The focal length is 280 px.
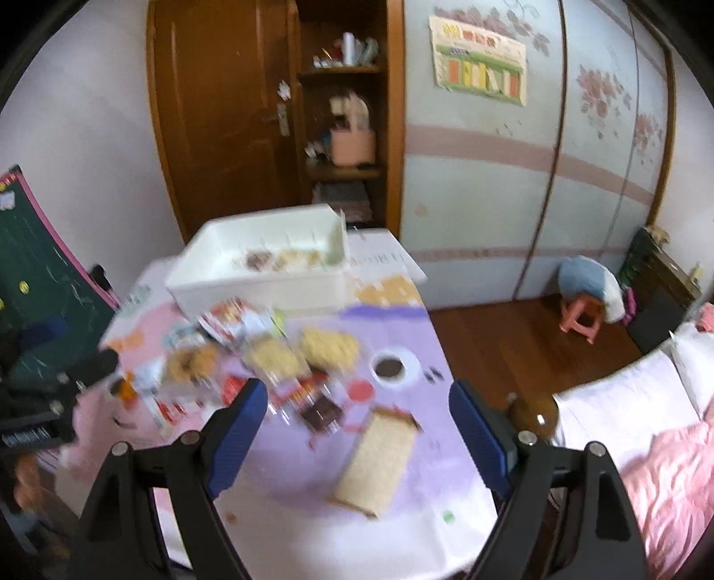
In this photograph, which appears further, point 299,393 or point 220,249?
point 220,249

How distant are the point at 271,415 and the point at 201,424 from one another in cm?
10.2

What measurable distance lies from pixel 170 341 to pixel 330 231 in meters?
0.41

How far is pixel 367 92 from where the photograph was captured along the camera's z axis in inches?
34.17

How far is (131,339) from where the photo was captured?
15.77 inches

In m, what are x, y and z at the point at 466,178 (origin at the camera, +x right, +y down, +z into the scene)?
(0.430, -0.511, 0.932)

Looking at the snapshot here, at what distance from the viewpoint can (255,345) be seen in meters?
0.34

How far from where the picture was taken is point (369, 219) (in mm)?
1256

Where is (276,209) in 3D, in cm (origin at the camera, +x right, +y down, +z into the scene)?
(-50.1, -60.8, 155.7)

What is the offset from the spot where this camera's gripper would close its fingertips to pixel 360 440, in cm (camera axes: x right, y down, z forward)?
(0.2, 10.9, 14.7)

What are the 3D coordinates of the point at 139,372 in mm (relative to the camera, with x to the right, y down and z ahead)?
(-323, 96, 299)

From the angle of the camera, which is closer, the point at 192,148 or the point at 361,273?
the point at 361,273

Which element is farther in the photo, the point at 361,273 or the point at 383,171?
the point at 383,171

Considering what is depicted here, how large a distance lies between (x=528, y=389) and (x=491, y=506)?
106.1 cm

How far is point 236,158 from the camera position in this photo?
1298mm

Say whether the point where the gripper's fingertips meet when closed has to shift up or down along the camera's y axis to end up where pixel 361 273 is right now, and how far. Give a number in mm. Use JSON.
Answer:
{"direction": "up", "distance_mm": 101}

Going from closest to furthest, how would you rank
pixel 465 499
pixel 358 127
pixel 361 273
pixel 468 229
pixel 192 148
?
pixel 465 499 < pixel 361 273 < pixel 358 127 < pixel 468 229 < pixel 192 148

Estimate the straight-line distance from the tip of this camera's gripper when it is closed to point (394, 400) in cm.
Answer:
21.4

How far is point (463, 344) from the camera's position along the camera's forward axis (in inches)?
49.56

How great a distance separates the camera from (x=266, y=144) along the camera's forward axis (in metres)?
1.28

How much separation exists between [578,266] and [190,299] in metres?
1.66

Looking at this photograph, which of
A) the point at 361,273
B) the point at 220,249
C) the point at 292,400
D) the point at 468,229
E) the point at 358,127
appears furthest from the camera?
the point at 468,229

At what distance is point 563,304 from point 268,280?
1.64 metres

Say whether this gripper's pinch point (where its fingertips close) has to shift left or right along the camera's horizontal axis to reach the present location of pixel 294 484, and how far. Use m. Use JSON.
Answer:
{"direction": "left", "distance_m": 0.069}

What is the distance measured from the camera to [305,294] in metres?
0.41

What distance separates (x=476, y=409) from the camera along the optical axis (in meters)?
0.09

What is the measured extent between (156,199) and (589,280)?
243.9 centimetres
